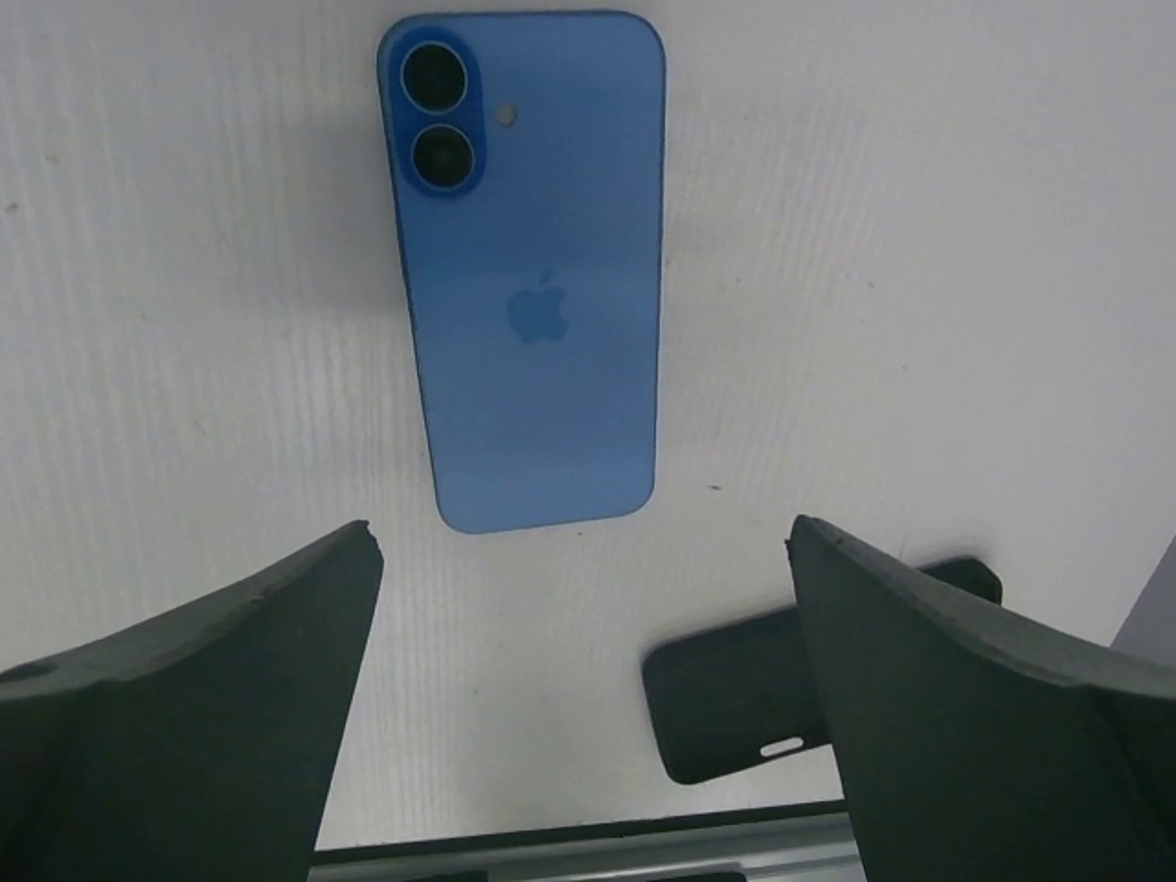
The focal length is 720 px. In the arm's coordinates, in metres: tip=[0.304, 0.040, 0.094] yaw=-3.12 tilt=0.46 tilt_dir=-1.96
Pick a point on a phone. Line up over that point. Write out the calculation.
Phone: pixel (533, 313)
Spot straight below the gripper: (537, 399)
Offset right in the picture: about 0.000 m
Offset up in the picture: about 0.027 m
Picture right, in the arm's axes = (cos(yaw), sin(yaw)) = (cos(-3.12), sin(-3.12)) = (-1.000, -0.022)
Picture up, in the arm's axes = (-sin(yaw), cos(yaw)) = (0.022, -1.000)
Move = offset right * picture right + offset up * picture up = 0.000 * (-1.000, -0.022) + 0.027 * (0.022, -1.000) = (0.001, -0.027) m
New position = tip + move = (0.304, 0.040) + (0.001, -0.027) = (0.305, 0.013) m
Length of the move = sqrt(0.001^2 + (-0.027)^2) = 0.027 m
Lined up already (within 0.02 m)? 0.027 >= 0.02, so no
